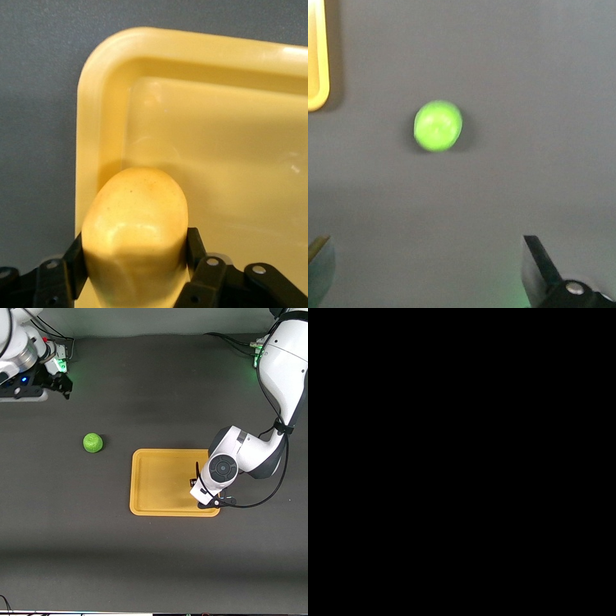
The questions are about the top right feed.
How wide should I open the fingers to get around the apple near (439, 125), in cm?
Just about 7.2 cm.

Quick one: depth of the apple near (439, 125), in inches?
It's roughly 17.9 in from the lens.

